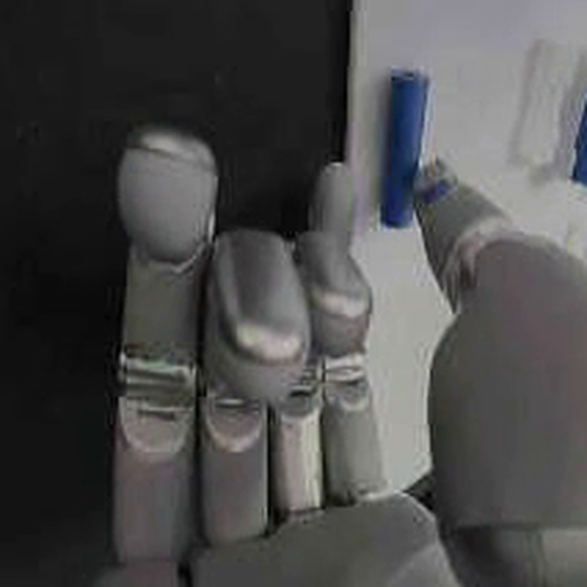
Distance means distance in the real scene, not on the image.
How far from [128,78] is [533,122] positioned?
0.643ft

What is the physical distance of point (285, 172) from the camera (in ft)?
0.443

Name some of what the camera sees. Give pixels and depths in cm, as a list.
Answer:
- blue bar [400, 147]: 12.4 cm

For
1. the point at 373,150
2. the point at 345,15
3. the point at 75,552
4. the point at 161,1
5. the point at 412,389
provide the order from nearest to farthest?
the point at 161,1 → the point at 345,15 → the point at 373,150 → the point at 75,552 → the point at 412,389

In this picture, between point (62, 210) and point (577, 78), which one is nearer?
point (62, 210)

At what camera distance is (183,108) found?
110 mm

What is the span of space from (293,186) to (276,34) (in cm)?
4.5

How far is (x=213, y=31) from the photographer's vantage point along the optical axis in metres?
0.102

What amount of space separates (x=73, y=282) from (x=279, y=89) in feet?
0.289

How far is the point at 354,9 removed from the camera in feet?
0.363

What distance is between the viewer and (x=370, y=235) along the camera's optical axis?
162mm

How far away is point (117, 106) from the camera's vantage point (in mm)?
102

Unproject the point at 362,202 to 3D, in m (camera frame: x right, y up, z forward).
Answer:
(0.028, 0.031, 0.151)

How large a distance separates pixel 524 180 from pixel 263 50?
0.168 metres

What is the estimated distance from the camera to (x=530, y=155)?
0.588 feet

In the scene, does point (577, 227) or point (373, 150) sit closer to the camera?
point (373, 150)

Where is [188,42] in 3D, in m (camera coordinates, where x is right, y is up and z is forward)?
(-0.034, 0.059, 0.101)

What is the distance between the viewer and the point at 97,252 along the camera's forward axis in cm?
12.0
